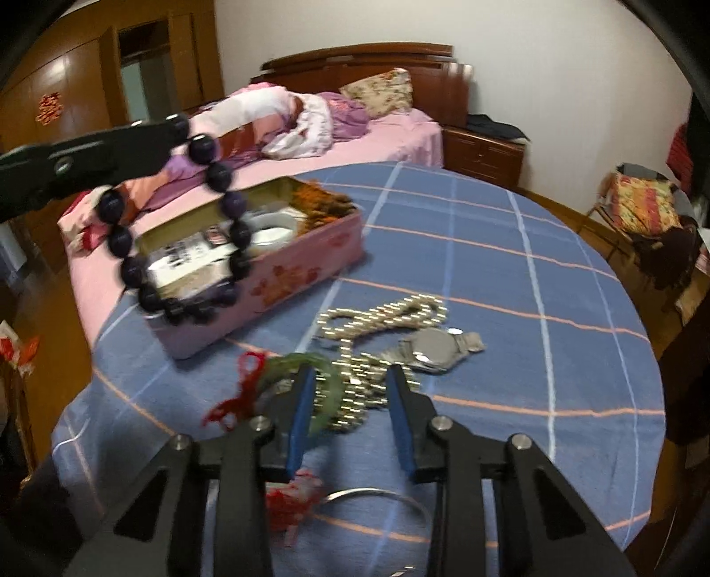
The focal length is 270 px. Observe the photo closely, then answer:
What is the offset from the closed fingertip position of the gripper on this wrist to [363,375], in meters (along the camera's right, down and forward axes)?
(0.009, 0.008, 0.034)

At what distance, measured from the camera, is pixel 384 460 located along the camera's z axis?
0.438 ft

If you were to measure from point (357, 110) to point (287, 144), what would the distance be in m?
0.462

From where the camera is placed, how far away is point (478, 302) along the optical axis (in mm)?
208

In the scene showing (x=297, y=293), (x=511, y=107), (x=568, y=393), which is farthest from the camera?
(x=511, y=107)

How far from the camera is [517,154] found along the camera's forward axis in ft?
3.862

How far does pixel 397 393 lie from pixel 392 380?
11 mm

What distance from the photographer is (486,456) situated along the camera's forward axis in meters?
0.060

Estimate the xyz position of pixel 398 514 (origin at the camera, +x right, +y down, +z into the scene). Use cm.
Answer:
(2.8, 11.1, 11.0)

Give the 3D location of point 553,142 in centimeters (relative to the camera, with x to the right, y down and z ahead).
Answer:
(145.0, -112.3, 122.7)

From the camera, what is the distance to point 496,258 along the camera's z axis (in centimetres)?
24.4

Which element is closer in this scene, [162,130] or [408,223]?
[162,130]

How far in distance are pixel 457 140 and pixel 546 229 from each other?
4.814ft

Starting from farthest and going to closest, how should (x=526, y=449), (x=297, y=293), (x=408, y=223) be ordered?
(x=408, y=223), (x=297, y=293), (x=526, y=449)

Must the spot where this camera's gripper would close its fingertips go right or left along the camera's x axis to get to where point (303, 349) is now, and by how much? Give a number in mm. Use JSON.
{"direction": "left", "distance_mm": 31}

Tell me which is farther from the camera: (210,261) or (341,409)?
(210,261)

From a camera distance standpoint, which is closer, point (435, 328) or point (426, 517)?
point (426, 517)

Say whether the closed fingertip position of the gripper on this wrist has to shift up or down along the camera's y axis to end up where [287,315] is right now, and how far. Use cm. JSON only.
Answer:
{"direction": "up", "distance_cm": 2.7}

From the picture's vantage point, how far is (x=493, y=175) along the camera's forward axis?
1.365m

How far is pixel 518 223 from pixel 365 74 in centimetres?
190.7

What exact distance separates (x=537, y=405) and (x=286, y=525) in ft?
0.550

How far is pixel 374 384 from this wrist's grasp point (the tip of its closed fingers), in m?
0.037

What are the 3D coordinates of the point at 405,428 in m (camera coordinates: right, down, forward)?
(0.018, 0.039, 0.077)

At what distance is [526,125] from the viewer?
4.180 ft

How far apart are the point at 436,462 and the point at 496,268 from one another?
22.5 cm

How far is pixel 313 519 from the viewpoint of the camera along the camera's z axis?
0.359ft

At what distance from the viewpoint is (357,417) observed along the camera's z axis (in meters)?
0.148
